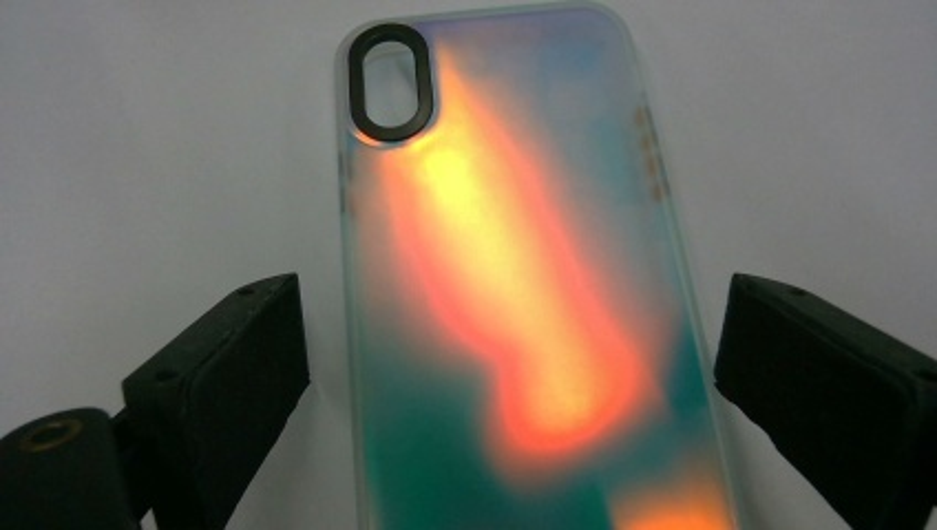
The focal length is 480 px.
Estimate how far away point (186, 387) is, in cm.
5.8
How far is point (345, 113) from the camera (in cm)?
12.1
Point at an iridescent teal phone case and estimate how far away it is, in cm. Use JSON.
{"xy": [535, 425], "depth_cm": 10.0}
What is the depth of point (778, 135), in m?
0.124
